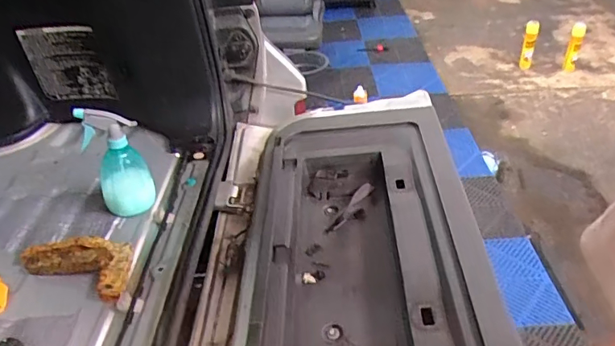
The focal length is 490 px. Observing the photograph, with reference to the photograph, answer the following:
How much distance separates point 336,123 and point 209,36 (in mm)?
302

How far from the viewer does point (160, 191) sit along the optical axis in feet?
2.82

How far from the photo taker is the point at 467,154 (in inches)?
90.31

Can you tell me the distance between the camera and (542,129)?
8.031ft

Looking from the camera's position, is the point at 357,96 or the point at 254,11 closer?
the point at 254,11

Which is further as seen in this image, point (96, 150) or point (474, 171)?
point (474, 171)

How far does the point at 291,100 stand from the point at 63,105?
497 millimetres

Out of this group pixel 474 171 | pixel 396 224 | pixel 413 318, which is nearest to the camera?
pixel 413 318

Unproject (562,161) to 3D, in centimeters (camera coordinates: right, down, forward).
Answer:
(116.5, -5.3, 223.7)

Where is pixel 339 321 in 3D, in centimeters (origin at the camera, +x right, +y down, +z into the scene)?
(4.5, 21.1, 69.7)

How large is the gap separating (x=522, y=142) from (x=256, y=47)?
70.55 inches

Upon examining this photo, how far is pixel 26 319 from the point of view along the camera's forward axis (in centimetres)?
68.5

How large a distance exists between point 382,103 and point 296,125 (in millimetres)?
190

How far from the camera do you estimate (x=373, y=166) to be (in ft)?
3.09

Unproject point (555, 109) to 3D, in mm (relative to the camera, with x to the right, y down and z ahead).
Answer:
(1313, -335, 2596)

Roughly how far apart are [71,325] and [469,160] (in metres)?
1.95

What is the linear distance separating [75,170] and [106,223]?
0.20 metres

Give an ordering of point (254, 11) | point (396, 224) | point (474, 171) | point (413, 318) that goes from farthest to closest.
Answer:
point (474, 171) > point (254, 11) > point (396, 224) > point (413, 318)

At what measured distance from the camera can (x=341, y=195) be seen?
3.033 ft

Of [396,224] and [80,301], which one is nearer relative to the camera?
[80,301]

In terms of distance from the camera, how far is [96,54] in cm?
99.6

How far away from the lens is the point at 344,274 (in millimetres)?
762

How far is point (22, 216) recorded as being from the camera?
0.88 meters
